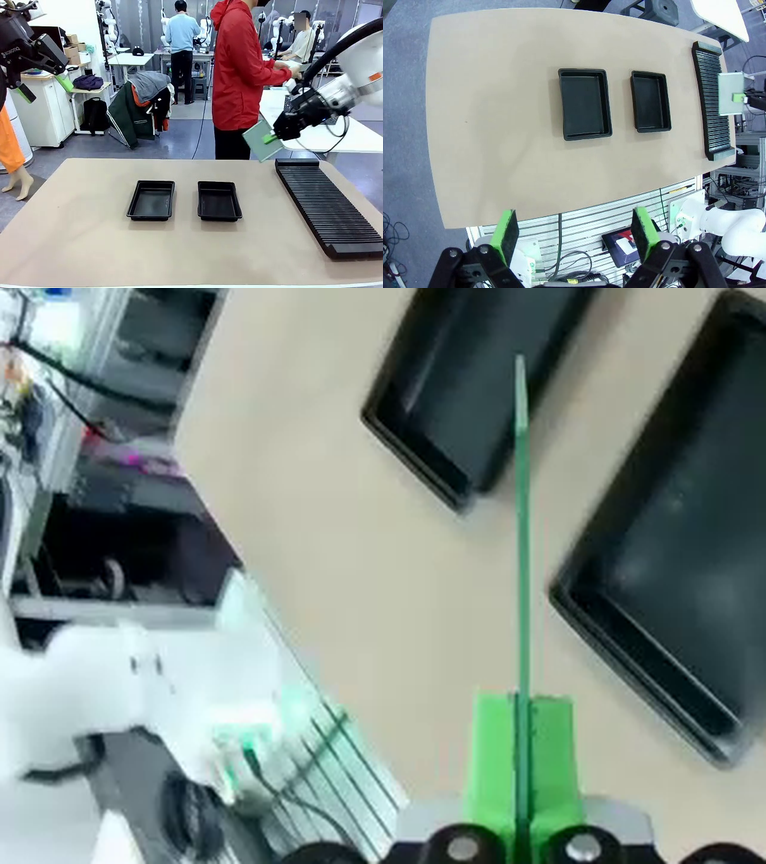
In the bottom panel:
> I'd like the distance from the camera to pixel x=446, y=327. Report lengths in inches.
Approximately 22.8 in
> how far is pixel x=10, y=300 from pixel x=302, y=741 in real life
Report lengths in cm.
Approximately 132.2 cm
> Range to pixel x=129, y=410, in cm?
Approximately 216.1 cm
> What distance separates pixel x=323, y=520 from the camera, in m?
Approximately 0.685 m
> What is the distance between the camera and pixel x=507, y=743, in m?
Approximately 0.134 m
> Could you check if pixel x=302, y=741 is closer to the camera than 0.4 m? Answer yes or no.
No
